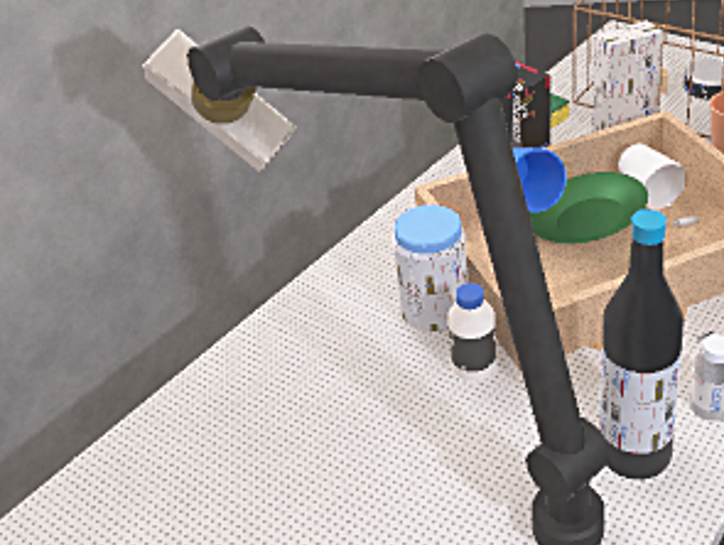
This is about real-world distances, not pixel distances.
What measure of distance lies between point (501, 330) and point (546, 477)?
0.29m

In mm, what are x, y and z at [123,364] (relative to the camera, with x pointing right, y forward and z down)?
(-320, 1465, 122)

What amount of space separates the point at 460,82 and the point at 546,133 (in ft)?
2.29

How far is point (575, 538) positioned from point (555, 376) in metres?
0.18

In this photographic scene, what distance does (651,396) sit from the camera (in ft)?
3.19

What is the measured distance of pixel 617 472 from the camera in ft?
3.45

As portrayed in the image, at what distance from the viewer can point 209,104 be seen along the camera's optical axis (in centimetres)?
102.7

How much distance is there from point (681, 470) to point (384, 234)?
534 millimetres

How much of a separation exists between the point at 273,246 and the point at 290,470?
0.57 metres

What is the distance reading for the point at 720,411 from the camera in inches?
42.54

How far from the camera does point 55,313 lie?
1.34m

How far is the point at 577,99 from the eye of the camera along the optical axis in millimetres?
1629

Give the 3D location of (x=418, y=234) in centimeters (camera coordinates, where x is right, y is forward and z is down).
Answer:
(6.5, 118.1, -4.3)

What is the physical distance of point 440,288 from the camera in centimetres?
120.1

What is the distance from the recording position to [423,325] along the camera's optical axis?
48.82 inches

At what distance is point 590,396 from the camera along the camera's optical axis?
114.0 cm

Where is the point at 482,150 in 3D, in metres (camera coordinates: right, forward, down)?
(0.094, 0.799, -0.095)
